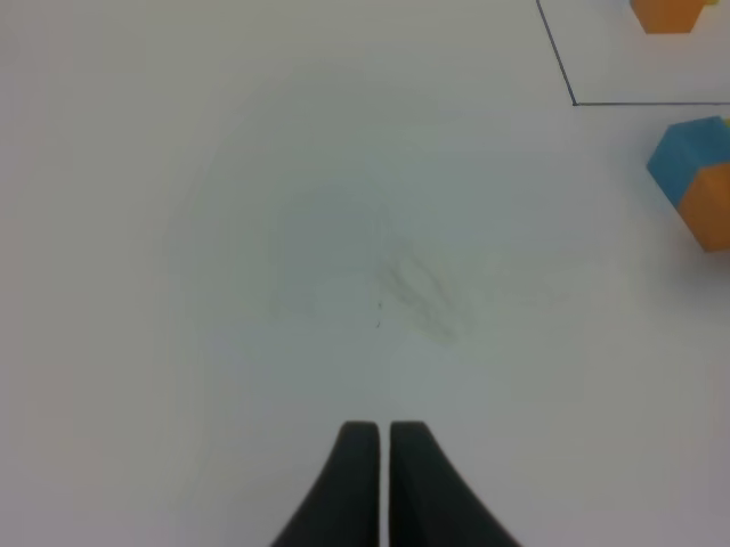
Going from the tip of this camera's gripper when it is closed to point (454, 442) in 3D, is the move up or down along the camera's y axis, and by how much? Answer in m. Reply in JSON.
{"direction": "down", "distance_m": 0.053}

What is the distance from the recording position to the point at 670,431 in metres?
0.36

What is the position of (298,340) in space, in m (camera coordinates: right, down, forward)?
(-0.040, 0.034, 0.381)

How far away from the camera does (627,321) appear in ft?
1.33

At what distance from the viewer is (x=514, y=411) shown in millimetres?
364

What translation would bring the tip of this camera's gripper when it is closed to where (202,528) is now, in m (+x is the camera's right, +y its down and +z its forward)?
(-0.080, 0.084, 0.194)

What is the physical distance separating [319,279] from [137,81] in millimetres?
219

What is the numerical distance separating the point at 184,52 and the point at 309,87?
0.328 ft

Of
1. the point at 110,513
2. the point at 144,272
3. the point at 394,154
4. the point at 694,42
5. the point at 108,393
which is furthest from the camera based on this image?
the point at 694,42

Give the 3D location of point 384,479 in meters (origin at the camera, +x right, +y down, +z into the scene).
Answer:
(0.002, 0.032, 0.109)

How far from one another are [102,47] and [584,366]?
1.346 ft

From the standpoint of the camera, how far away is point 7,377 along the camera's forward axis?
1.173 feet

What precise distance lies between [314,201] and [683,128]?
243 mm

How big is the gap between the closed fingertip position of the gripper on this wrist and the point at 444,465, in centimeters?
2.5

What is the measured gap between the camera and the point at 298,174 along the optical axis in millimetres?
456

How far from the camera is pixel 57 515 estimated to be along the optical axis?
0.32 m

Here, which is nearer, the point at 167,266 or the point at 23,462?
the point at 23,462

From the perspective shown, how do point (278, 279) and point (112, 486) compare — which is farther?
point (278, 279)

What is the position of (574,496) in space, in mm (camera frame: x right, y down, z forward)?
(99, 106, 339)

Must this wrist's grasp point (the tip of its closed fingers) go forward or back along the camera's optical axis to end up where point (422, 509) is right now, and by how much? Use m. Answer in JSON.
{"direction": "back", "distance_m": 0.035}

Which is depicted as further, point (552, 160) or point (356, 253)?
point (552, 160)

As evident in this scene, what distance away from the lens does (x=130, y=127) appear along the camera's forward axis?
47.3 cm

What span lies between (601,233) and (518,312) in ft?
0.29

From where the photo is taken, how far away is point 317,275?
409 millimetres

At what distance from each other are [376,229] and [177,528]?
206 mm

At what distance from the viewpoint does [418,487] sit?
0.10 meters

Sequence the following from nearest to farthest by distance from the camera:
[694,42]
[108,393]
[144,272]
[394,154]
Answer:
[108,393], [144,272], [394,154], [694,42]
